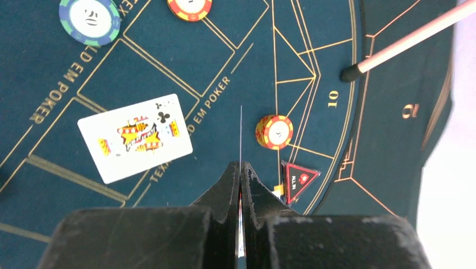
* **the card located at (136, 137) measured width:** 8.9 centimetres
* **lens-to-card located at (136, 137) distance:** 23.1 centimetres
